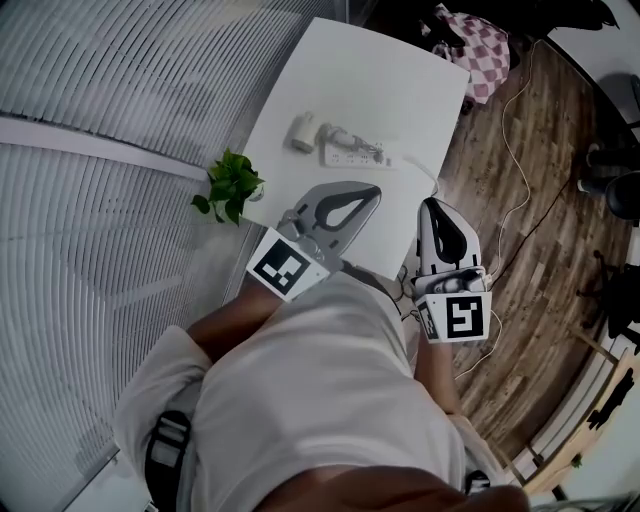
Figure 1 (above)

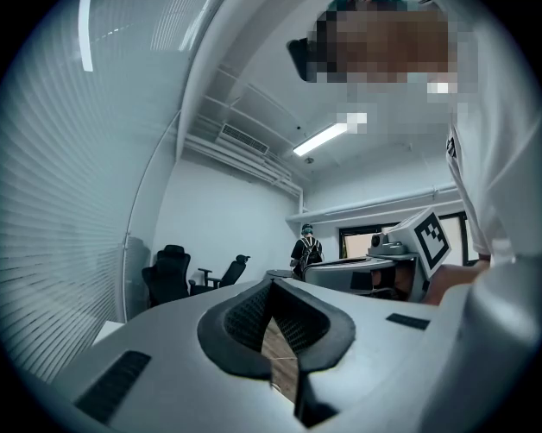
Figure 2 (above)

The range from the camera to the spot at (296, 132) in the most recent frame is 2.28 m.
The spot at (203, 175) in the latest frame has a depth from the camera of 2.26 m.
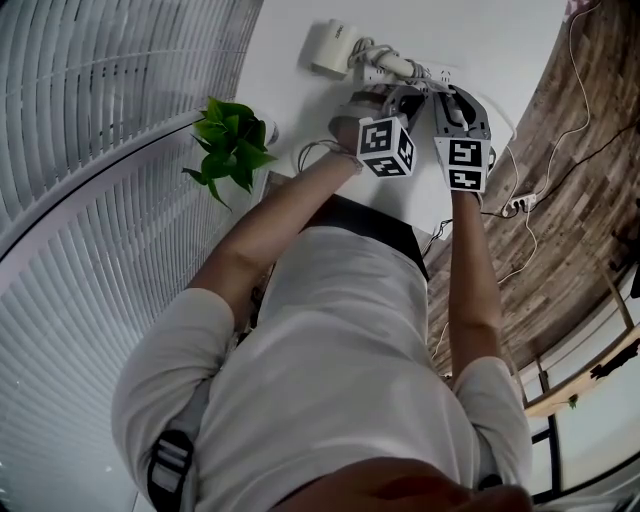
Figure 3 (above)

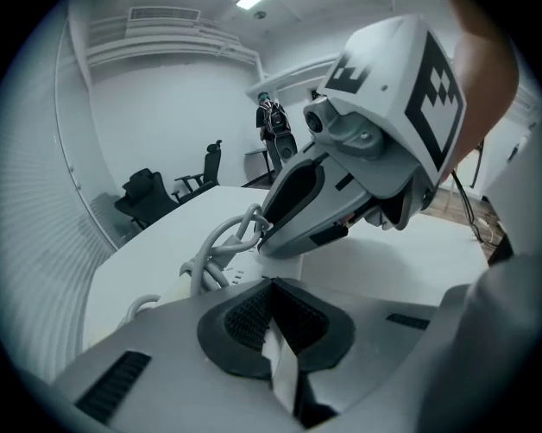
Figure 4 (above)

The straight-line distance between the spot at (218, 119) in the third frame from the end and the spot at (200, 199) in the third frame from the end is 1.56 m.
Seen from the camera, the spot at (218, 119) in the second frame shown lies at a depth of 2.00 m.
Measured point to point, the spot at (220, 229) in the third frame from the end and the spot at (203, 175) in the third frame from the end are 1.09 m apart.
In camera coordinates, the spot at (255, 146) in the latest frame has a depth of 2.72 m.
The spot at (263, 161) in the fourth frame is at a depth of 3.01 m.
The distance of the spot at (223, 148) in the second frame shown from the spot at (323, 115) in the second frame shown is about 1.83 m.
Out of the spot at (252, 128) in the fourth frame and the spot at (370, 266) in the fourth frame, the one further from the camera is the spot at (252, 128) in the fourth frame.
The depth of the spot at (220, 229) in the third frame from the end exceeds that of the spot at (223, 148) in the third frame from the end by 0.32 m.
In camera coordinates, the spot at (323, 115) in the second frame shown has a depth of 1.82 m.
